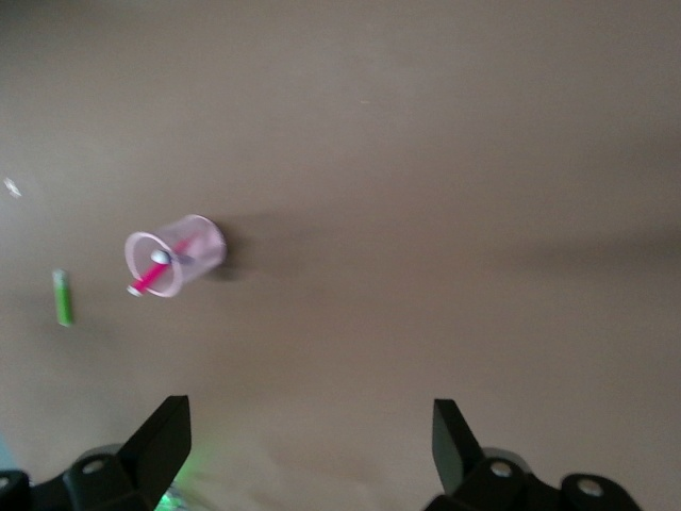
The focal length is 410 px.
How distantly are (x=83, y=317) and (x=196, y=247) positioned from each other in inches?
18.20

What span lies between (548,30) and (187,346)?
0.694 meters

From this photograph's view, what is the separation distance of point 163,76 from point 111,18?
0.104m

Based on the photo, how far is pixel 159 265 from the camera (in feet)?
1.787

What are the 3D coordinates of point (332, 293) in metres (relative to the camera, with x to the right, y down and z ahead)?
(-0.015, 0.049, 0.558)

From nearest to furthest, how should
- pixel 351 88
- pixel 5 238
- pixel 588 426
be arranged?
pixel 351 88 → pixel 588 426 → pixel 5 238

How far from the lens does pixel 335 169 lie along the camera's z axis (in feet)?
1.608

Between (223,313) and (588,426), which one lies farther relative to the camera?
(223,313)

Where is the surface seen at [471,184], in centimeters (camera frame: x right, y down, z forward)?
(13.5, -7.6, 43.2)

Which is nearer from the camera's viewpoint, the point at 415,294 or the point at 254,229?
the point at 415,294

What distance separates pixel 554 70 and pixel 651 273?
21.4 centimetres

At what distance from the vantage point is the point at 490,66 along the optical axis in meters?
0.386

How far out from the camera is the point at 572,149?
1.258 feet

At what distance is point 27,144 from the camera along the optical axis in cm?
71.3

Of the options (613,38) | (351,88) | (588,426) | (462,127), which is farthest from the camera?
(588,426)

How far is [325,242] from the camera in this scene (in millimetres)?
533

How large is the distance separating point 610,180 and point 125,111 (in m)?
0.620

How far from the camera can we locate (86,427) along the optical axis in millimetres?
1027

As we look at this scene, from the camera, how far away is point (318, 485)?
0.731 m

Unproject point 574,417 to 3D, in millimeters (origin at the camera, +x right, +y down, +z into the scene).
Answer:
(273, 190, 482)

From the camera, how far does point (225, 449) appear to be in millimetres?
808

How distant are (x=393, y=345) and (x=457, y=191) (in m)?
0.224

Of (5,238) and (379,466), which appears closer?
(379,466)
